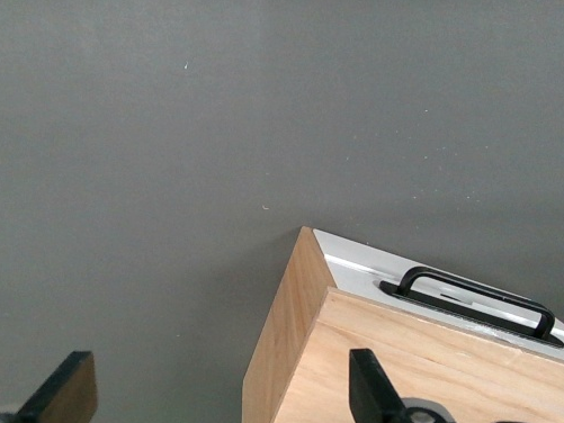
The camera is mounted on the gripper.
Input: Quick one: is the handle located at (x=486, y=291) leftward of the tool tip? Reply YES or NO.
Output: NO
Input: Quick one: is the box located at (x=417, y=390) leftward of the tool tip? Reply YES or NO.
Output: NO
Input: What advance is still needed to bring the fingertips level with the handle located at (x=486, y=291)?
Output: 0.262 metres
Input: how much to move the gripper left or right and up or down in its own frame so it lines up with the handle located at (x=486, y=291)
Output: 0.243 metres to the right, 0.038 metres down
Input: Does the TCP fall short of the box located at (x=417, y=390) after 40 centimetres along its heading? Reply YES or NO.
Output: NO
